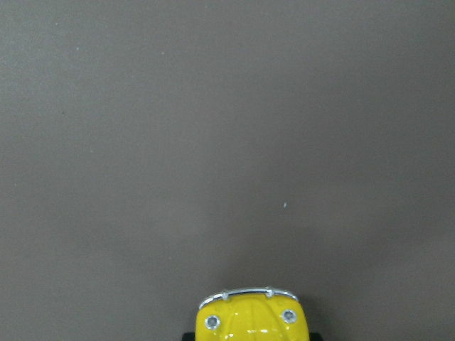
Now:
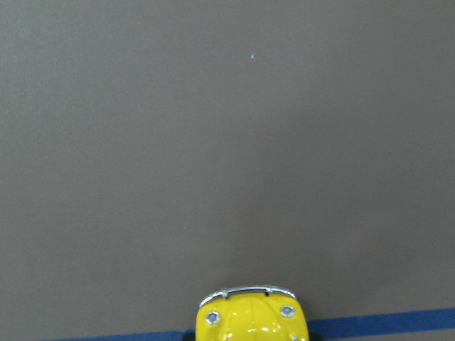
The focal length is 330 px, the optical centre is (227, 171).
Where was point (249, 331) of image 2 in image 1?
moved
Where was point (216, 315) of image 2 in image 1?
moved
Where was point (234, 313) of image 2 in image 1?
moved
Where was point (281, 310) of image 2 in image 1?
moved
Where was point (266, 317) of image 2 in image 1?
moved
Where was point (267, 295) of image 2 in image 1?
moved
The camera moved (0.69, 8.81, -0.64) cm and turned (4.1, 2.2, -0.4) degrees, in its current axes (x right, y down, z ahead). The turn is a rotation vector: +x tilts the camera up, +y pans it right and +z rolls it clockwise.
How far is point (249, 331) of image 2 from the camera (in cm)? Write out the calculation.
Match in image 1: it moved, so can't triangulate
Depth ≈ 13.8 cm
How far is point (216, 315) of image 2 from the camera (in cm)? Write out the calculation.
Match in image 1: it moved, so can't triangulate
Depth ≈ 14.6 cm
